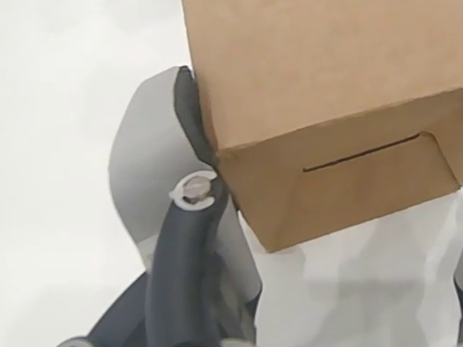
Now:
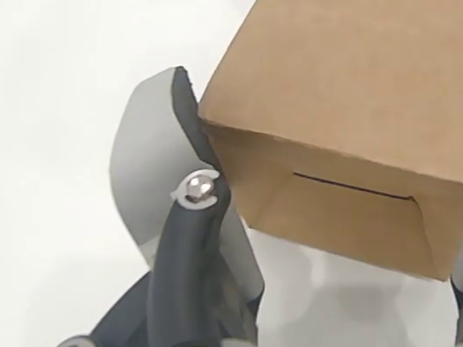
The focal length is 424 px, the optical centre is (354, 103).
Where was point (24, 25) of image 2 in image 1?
out of view
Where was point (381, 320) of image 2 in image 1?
out of view
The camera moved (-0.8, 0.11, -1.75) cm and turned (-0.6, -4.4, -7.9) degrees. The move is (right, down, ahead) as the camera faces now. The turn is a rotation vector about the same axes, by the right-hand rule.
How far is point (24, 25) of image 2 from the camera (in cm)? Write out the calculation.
Match in image 1: out of view, so can't triangulate
Depth by eye ≈ 23.7 cm
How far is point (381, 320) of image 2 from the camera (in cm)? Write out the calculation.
Match in image 1: out of view, so can't triangulate
Depth by eye ≈ 16.0 cm
